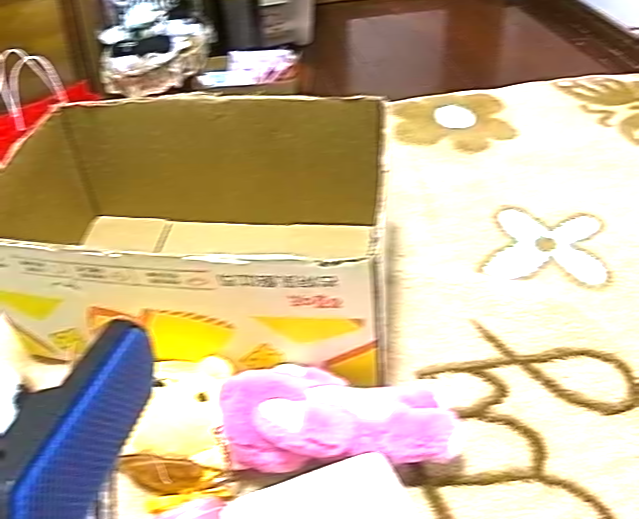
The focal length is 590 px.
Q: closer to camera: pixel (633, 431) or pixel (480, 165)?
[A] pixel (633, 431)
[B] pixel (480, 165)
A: A
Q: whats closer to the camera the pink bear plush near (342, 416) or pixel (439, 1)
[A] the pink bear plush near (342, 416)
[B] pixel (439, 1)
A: A
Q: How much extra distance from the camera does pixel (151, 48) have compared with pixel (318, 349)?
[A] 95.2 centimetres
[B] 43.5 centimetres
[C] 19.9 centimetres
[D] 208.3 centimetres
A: A
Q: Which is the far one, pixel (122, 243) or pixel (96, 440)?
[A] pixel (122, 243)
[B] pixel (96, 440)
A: A
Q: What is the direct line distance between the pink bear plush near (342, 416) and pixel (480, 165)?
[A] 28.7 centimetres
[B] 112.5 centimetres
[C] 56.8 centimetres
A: A
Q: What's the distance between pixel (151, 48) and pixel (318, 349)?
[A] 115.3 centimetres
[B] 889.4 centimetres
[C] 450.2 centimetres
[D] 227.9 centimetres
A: A
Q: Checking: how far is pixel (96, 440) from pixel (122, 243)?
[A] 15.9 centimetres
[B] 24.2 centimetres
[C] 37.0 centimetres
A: C
